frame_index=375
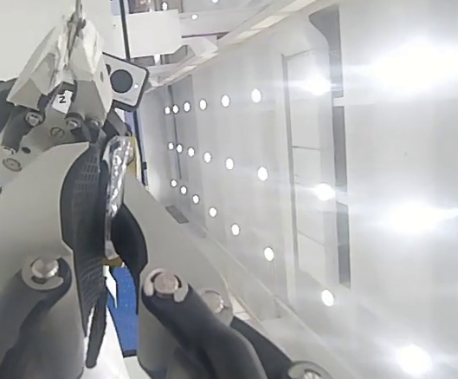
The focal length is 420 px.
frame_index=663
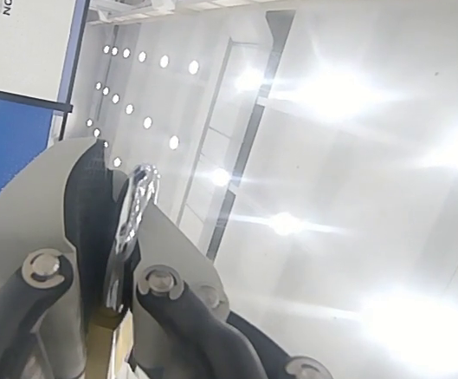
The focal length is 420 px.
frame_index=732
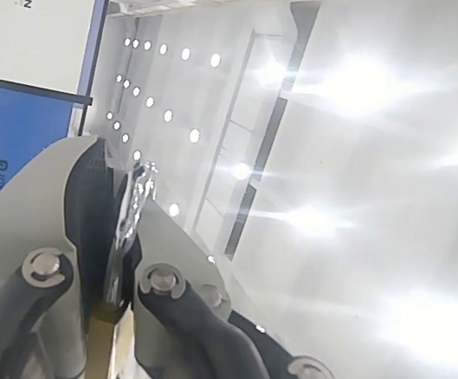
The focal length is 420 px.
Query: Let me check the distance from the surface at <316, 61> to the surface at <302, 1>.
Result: About 1.22m, straight-line.
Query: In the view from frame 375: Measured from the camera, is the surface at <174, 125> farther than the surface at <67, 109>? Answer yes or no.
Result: yes
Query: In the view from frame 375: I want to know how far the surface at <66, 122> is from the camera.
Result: About 0.20m.
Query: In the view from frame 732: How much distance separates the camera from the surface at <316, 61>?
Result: The depth is 7.06m.
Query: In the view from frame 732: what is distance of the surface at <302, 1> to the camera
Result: Close to 7.44m.
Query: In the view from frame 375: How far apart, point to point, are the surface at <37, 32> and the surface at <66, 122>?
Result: Straight line: 3.03m.
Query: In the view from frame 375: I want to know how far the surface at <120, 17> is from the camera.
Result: Roughly 2.87m.
